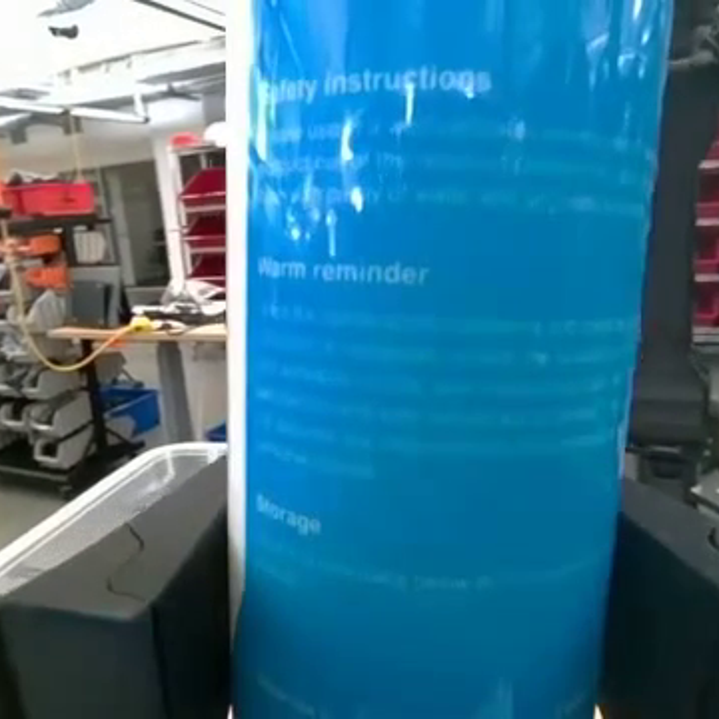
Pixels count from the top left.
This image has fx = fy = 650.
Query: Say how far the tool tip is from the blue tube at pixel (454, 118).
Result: Around 6.6 centimetres to the blue tube at pixel (454, 118).
